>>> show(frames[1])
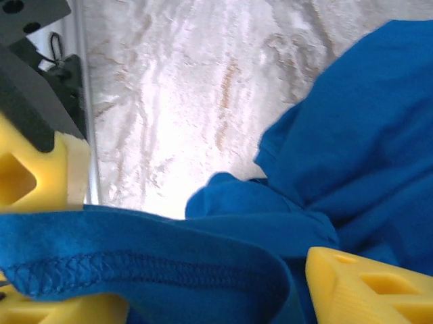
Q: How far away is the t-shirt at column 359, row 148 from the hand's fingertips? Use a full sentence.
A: From the fingertips, the distance to the t-shirt at column 359, row 148 comes to 7.1in.
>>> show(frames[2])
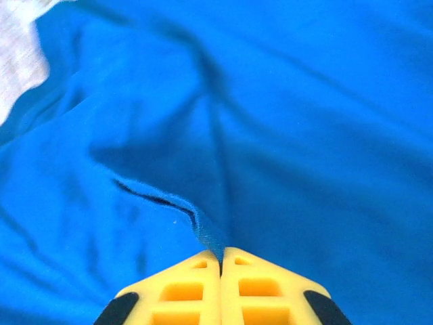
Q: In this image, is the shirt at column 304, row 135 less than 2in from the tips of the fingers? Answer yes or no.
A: no
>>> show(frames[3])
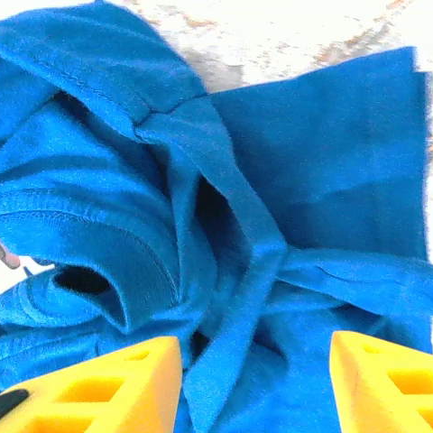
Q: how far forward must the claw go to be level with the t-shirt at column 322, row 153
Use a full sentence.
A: Looking down the gripper's axis, the fingertips are behind the t-shirt at column 322, row 153 by 3.5in.
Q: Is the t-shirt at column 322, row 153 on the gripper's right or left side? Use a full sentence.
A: From the hand's current position, the t-shirt at column 322, row 153 is to the right.
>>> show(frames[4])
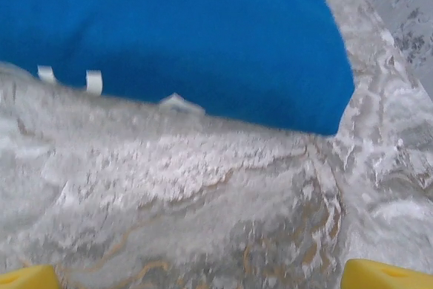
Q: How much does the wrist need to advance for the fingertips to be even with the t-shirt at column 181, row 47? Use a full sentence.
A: The gripper's remaining advance to be level with the t-shirt at column 181, row 47 is 2.9in.
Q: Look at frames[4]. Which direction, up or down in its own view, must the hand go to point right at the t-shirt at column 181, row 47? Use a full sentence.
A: Per the wrist feed, pointing the jaws at the t-shirt at column 181, row 47 needs a move up.
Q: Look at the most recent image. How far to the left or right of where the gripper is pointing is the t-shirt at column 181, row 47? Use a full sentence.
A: The lateral move that lines the hand up with the t-shirt at column 181, row 47 is 0.3in to the left.
